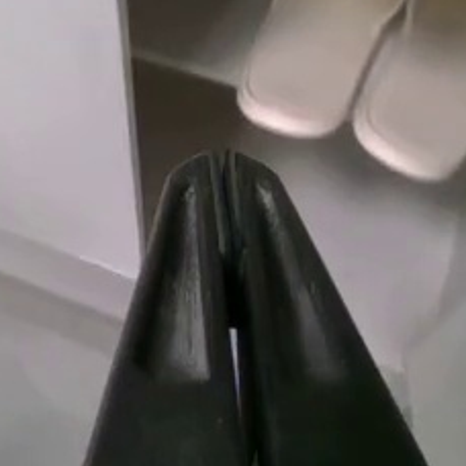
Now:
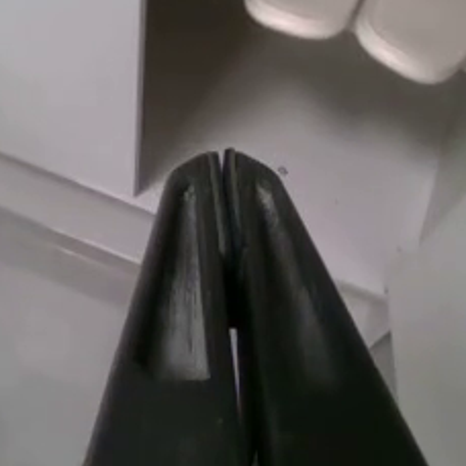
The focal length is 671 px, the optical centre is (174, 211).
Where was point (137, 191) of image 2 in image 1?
hidden
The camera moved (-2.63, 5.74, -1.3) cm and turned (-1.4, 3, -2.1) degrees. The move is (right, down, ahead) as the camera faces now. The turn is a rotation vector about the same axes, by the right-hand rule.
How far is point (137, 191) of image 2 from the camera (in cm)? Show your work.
In image 1: hidden, so can't triangulate
Depth ≈ 68.3 cm
